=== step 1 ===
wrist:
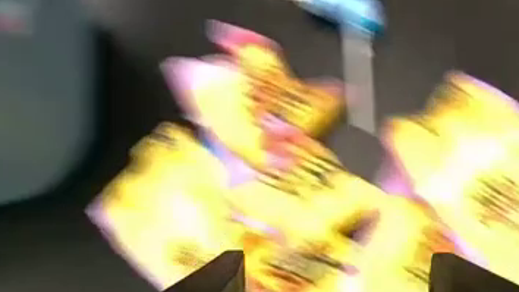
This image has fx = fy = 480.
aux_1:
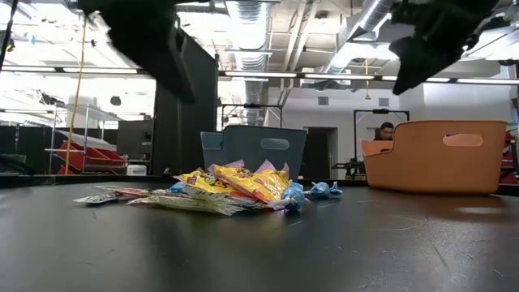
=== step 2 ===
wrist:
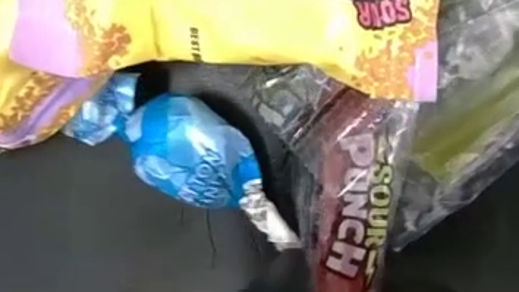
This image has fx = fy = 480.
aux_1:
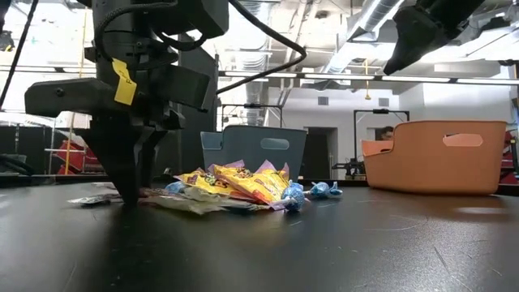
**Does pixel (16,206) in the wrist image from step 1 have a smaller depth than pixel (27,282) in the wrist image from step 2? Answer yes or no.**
no

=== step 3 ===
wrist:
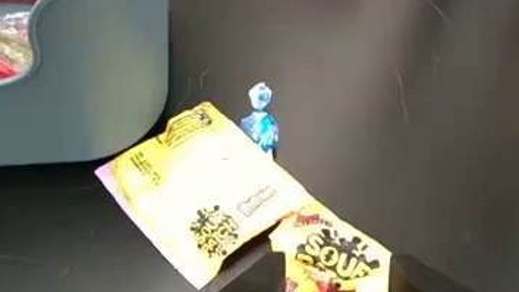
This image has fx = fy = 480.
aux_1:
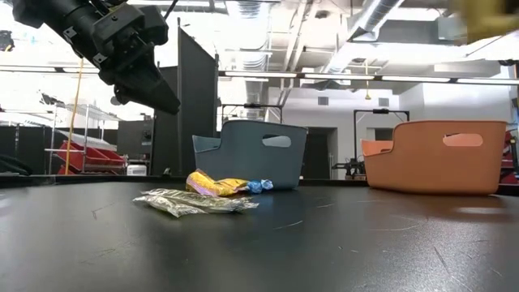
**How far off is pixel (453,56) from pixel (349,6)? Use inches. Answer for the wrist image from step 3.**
3.2 inches

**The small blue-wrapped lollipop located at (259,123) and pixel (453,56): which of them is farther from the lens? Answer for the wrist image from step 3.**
pixel (453,56)

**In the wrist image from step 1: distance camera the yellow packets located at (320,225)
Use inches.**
8.1 inches

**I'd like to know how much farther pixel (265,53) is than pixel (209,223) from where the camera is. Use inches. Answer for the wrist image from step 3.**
3.3 inches

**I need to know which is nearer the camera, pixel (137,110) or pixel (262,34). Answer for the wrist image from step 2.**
pixel (262,34)

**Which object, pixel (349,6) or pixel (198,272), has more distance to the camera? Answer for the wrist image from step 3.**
pixel (349,6)

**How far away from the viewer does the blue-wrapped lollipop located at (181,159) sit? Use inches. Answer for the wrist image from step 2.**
3.7 inches

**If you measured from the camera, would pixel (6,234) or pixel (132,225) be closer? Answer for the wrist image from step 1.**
pixel (132,225)

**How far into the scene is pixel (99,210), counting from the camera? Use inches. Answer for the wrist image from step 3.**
9.4 inches

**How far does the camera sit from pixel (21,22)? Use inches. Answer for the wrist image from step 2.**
3.1 inches

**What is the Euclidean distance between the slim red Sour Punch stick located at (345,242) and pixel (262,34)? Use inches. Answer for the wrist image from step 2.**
1.6 inches

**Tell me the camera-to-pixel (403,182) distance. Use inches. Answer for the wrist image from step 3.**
10.1 inches

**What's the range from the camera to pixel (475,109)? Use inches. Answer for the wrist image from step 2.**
3.4 inches

